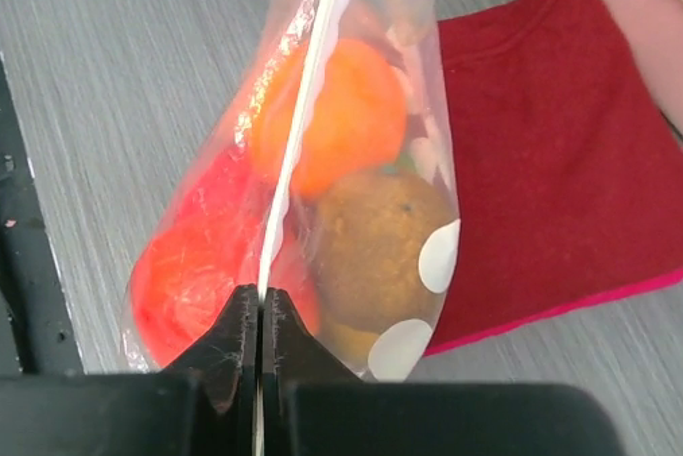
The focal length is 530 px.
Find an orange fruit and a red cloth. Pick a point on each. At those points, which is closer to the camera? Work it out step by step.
Orange fruit: at (356, 131), depth ≈ 18.4 cm
Red cloth: at (581, 190), depth ≈ 33.5 cm
Comparison: 18.4 < 33.5
Closer to the camera: orange fruit
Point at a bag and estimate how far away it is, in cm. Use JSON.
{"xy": [317, 194], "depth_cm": 18.4}
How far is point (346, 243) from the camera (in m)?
0.188
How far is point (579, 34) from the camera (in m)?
0.358
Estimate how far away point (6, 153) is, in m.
0.417
